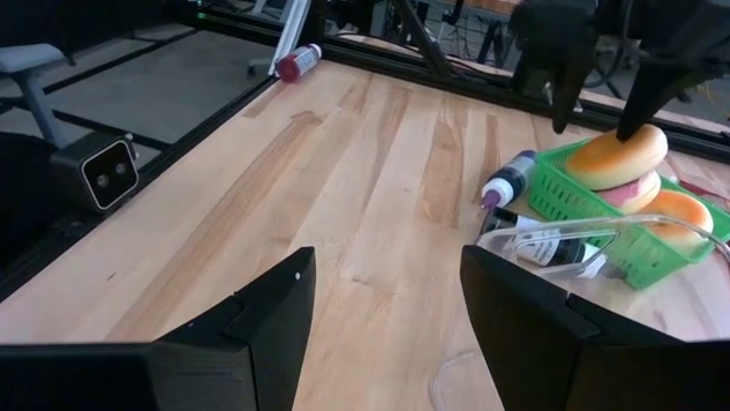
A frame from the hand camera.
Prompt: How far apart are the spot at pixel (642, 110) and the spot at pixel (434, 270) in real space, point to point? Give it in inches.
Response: 8.9in

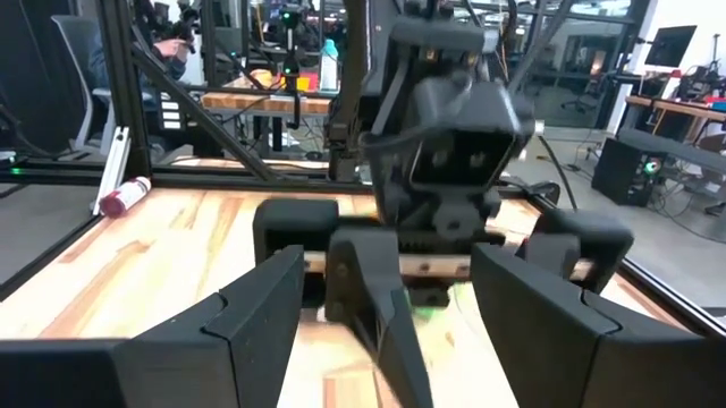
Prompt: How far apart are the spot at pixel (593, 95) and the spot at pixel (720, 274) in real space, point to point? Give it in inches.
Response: 128.7in

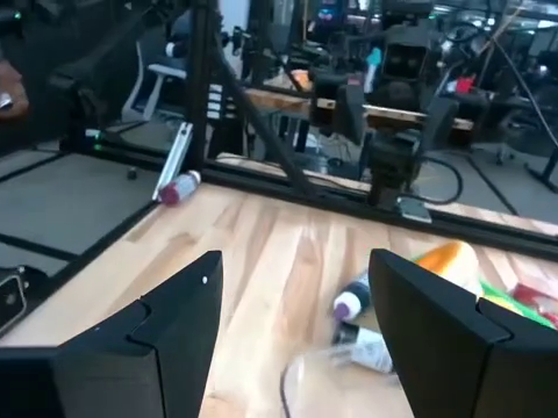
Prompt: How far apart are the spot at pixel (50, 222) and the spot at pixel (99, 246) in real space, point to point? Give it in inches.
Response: 71.3in

